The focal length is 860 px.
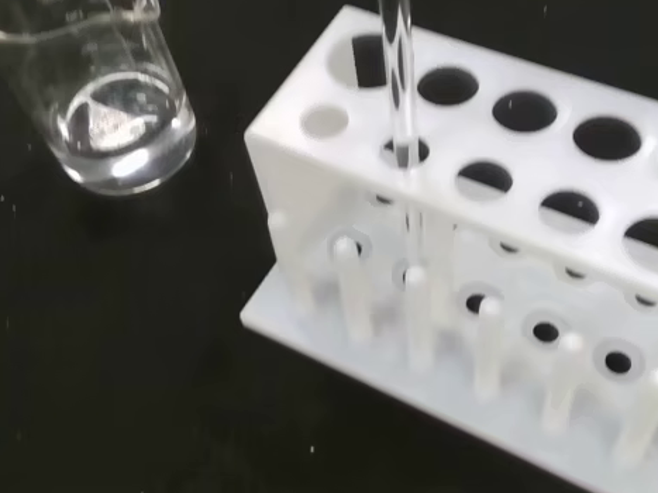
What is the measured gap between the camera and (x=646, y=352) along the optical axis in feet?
1.041

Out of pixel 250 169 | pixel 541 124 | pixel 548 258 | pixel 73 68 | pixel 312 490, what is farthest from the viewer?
pixel 250 169

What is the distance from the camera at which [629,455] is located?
11.38 inches

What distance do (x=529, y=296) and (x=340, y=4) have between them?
0.200 metres

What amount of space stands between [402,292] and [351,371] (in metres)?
0.039

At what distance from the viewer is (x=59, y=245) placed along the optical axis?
1.267 ft

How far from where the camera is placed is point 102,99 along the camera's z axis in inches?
14.05

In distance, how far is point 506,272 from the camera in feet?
1.126

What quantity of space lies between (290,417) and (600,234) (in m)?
0.139

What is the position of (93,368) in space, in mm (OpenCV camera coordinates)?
(-93, 48, 351)

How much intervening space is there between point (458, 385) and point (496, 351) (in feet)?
0.112

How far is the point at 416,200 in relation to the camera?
270mm

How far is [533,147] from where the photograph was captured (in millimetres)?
274

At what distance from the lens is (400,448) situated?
31.6 cm

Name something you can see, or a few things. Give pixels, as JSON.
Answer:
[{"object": "glass rod", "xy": [399, 41]}]

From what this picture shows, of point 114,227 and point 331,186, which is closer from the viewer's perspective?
point 331,186

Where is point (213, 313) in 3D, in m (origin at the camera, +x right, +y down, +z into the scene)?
(-0.047, 0.028, 0.358)

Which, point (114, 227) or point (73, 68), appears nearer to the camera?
point (73, 68)
